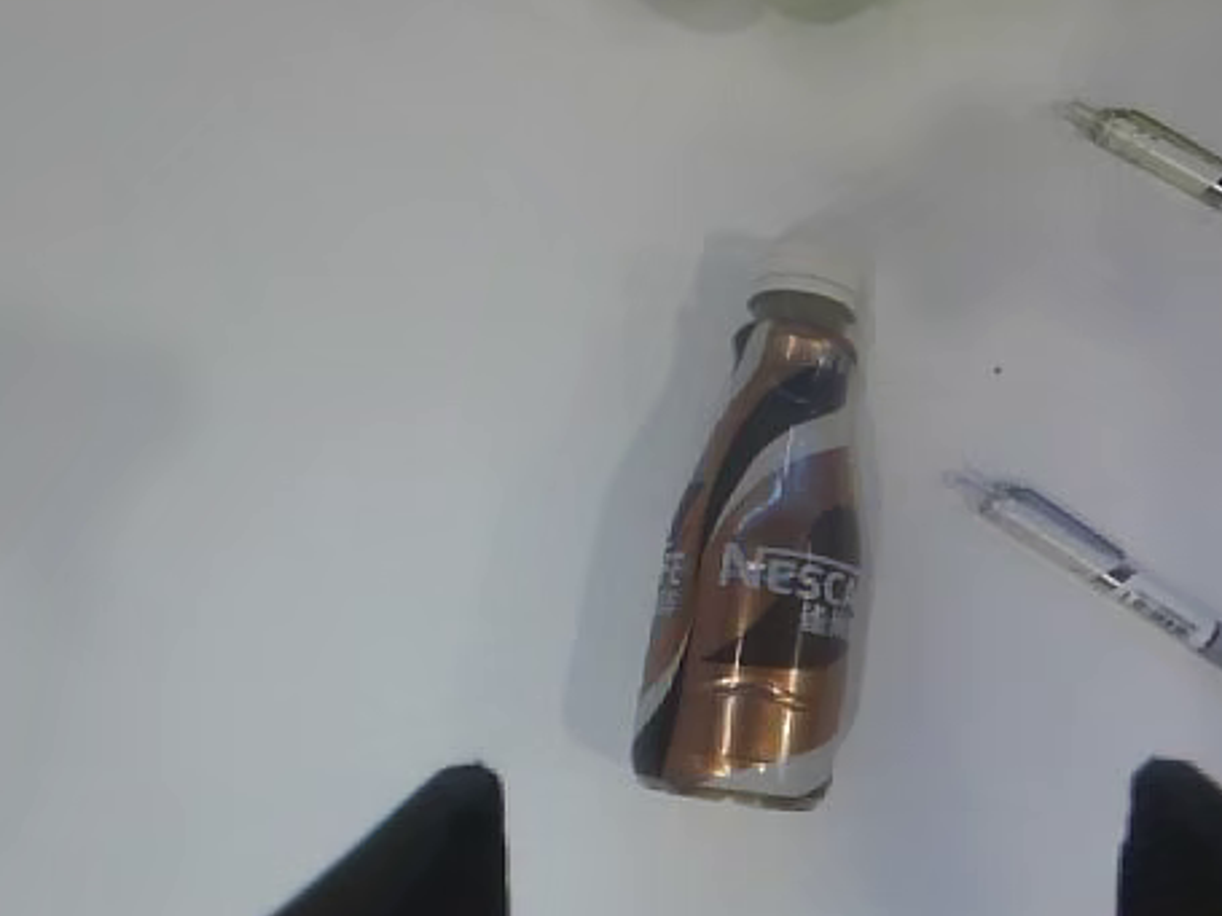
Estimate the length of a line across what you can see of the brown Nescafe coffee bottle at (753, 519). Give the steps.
Actual size ≈ 5.1 cm
Edge pixels: (679, 507), (857, 536)
Size in pixels = √((857 - 679)² + (536 - 507)²) = 180 px
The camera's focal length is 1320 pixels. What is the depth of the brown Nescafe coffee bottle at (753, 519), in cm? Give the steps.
Depth = focal length · actual size / size in pixels = 1320 · 5.1 / 180 = 37.4 cm
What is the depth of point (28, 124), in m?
0.40
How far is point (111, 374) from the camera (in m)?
0.40
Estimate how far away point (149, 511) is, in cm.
39.3
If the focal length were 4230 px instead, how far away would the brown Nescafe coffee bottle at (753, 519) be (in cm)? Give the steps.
Depth = focal length · actual size / size in pixels = 4230 · 5.1 / 180 = 119.8 cm
